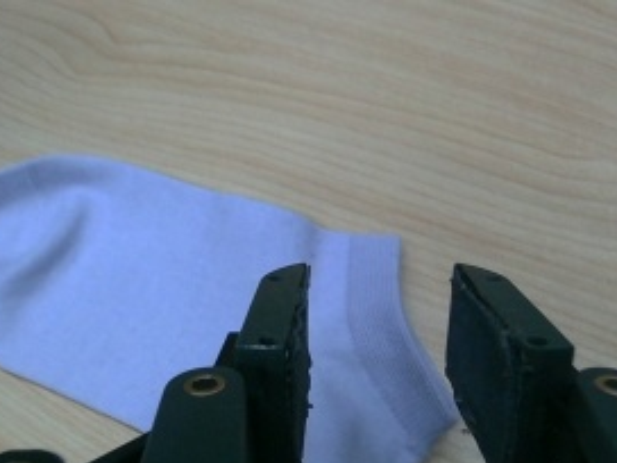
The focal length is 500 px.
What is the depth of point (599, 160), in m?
0.180
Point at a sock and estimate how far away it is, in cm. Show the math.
Pixel: (96, 264)
Edge pixels: (130, 424), (260, 202)
Size in the image = sqrt((260 - 130)^2 + (424 - 202)^2) = 257 px
Actual size: about 8.4 cm
Distance = focal length * actual size / size in the image = 500 * 8.4 / 257 = 16.3 cm
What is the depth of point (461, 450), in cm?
13.5
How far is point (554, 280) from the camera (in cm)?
15.8
